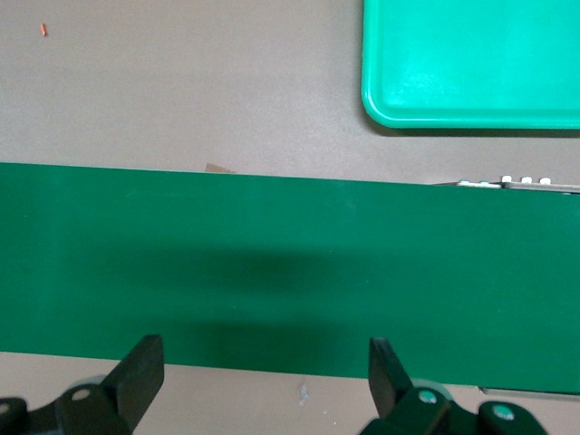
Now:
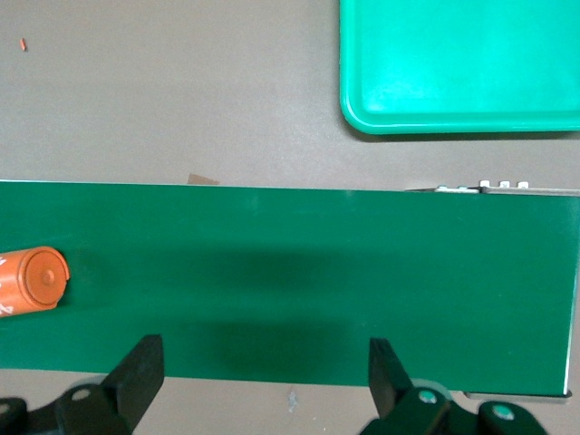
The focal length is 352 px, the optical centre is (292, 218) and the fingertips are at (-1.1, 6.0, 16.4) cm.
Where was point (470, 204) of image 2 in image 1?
[490, 199]
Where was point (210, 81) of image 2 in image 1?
[230, 71]
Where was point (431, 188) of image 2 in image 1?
[453, 183]
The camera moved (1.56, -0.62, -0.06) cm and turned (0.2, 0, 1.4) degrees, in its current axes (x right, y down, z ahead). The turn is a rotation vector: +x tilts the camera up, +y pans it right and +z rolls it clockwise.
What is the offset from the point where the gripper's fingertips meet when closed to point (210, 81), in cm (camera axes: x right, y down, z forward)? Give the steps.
Same point in image 1: (230, 71)
Lens distortion: small
Corrected for the turn = (230, 71) rotated by (-0.2, 0, -1.4) degrees = (227, 74)
Disparity in x = 227 − 210 = 17 px
Pixels from centre = 227 − 292 = -65 px
Depth = (focal length × move right − pixels from centre × move ahead) ÷ disparity = (352 × 1.56 − (-65) × (-0.06)) ÷ 17 = (549.12 − 3.9) ÷ 17 = 545.22 ÷ 17 = 32.1 cm
Right of the camera ≈ -7.5 cm
Down from the camera ≈ -12.7 cm
Offset = (right, down, depth) − fingertips = (-7.5, -12.7, 32.1) − (-1.1, 6.0, 16.4) = (-6.4, -18.7, 15.7) cm
Between the fingers? no
